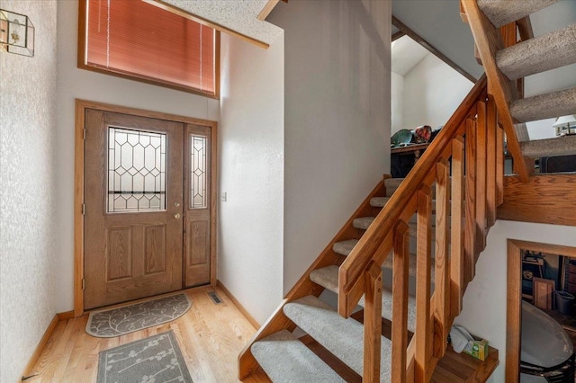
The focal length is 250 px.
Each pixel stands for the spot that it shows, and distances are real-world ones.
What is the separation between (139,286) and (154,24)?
115 inches

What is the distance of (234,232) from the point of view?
2.63 metres

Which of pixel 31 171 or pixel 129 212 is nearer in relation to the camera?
pixel 31 171

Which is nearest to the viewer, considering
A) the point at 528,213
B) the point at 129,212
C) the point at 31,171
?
the point at 528,213

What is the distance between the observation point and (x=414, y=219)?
2.11 metres

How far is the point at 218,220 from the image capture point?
3047 mm

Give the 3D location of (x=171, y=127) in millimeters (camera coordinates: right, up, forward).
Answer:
(-1319, 728, 2775)

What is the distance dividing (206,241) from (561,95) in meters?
3.11

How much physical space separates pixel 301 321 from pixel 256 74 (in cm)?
207

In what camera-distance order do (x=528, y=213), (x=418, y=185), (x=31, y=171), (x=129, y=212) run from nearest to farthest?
(x=418, y=185)
(x=528, y=213)
(x=31, y=171)
(x=129, y=212)

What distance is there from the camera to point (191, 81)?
2.96m

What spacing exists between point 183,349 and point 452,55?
4.48 meters

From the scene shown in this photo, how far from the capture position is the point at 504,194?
1.53m

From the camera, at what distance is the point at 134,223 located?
259 cm

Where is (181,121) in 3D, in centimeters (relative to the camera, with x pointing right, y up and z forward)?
(-123, 80, 282)

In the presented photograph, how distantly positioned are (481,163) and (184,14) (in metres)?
2.11

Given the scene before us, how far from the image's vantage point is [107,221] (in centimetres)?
246

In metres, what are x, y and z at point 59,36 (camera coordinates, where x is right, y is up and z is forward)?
(-2.11, 1.43, 2.26)

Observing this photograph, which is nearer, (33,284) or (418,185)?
(418,185)

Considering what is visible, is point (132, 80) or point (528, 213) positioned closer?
point (528, 213)

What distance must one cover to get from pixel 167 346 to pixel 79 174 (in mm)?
1754

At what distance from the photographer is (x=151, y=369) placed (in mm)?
1652

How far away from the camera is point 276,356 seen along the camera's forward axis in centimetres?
153
